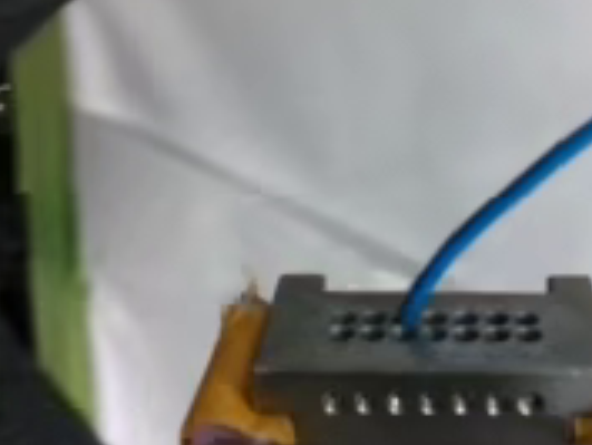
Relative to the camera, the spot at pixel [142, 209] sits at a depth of 52.8 cm.
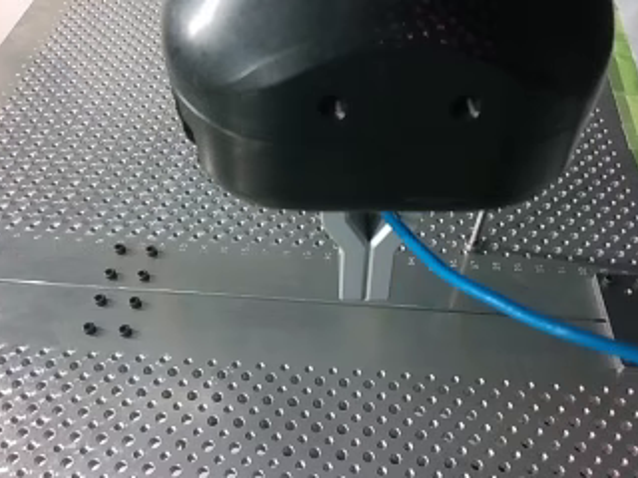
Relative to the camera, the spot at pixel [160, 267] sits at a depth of 56.4 cm.
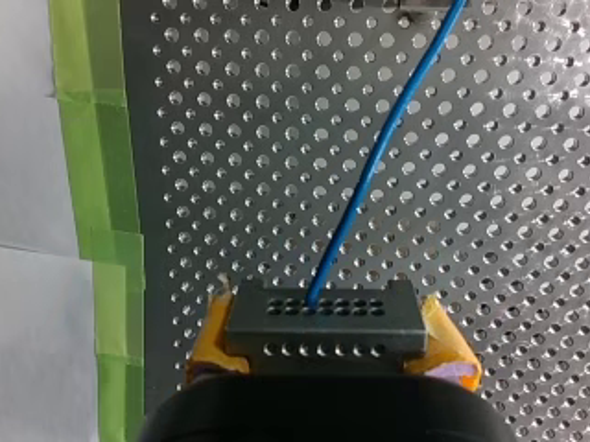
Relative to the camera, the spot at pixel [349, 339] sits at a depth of 11.2 cm.
